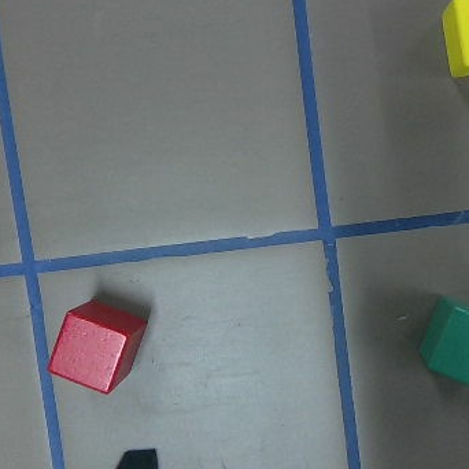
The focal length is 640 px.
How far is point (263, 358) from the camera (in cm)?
50.4
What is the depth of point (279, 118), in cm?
48.8
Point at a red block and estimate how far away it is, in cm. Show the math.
Pixel: (98, 339)
Endpoints: (82, 384), (111, 308)
Span in pixels = √((111 − 82)² + (384 − 308)²) = 81 px
True span ≈ 6.0 cm
Depth = focal length × true span ÷ span in pixels = 640 × 6.0 ÷ 81 = 47.4 cm
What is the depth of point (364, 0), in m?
0.48
